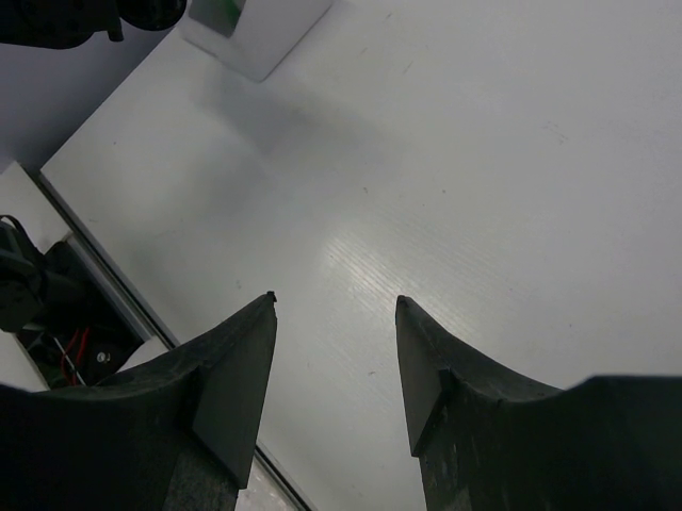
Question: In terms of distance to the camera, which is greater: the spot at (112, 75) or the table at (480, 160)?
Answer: the spot at (112, 75)

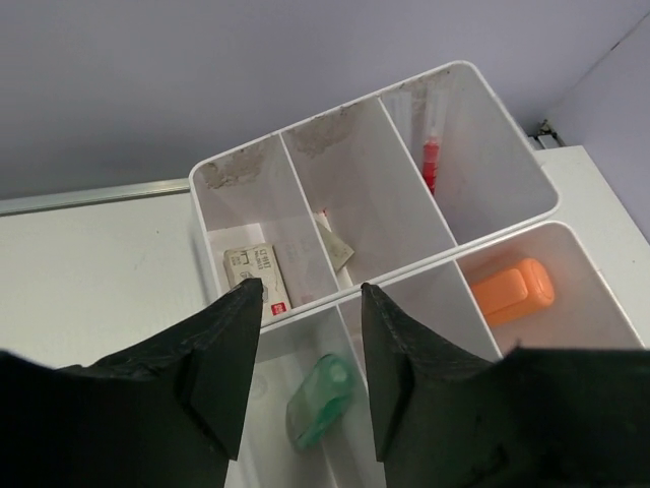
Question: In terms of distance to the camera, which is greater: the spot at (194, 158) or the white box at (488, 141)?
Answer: the spot at (194, 158)

